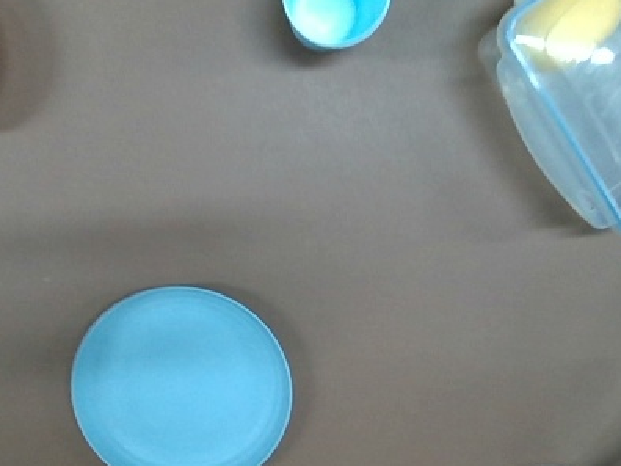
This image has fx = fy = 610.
How far is the spot at pixel [214, 342] from me, looking through this camera? Tell me briefly.
Maybe 545 mm.
How far is the blue plate at pixel [184, 391] from me, looking through this camera? Tell me briefly.
Maybe 547 mm.
How far is the spot at pixel [195, 143] from me, looking through this camera? Tell me briefly.
Maybe 525 mm.
How far is the spot at pixel [3, 432] from me, looking through this camera? Tell me briefly.
Maybe 538 mm.
How far is the spot at pixel [518, 247] from me, looking through this camera? Tell me briefly.
Maybe 561 mm.
How far is the spot at pixel [363, 411] from me, looking through this camera? Tell me briefly.
Maybe 567 mm.
